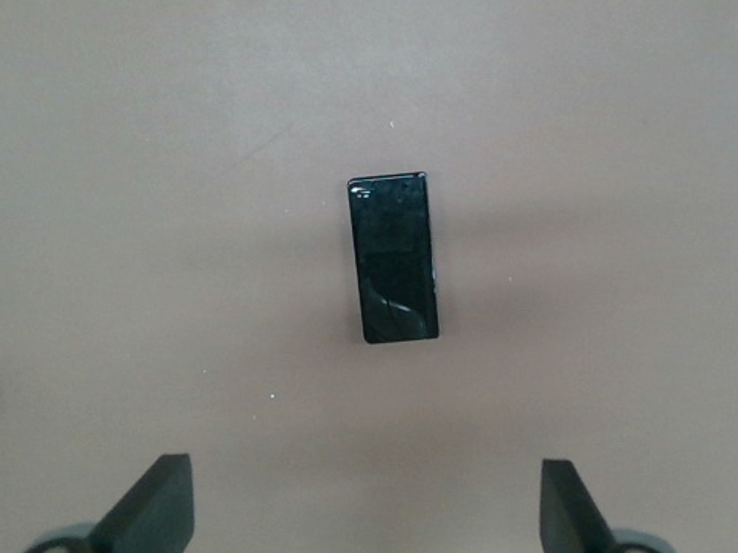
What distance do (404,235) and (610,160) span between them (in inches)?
7.93

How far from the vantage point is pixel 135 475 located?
2.025 ft

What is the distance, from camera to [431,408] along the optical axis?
59.2cm

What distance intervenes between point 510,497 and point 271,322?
305 mm

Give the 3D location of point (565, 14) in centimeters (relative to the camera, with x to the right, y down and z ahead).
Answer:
(17.2, -23.0, 49.9)

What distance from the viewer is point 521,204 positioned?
540mm

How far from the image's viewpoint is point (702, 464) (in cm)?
59.8

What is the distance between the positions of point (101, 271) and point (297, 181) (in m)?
0.203

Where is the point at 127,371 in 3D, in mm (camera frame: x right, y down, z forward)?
(-231, 91, 590)

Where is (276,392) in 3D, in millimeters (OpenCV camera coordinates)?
(-90, 113, 592)

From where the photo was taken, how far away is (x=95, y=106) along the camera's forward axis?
0.531 metres

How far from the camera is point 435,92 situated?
51.9 centimetres

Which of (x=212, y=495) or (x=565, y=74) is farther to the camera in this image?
(x=212, y=495)

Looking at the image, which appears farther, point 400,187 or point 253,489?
point 253,489

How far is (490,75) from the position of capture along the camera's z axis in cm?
51.4

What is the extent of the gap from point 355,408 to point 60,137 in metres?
0.368

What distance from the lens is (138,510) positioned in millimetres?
127

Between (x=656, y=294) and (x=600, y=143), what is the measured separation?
6.23 inches

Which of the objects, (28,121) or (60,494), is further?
(60,494)

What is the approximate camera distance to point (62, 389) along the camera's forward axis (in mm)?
597

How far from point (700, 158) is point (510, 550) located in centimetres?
44.3
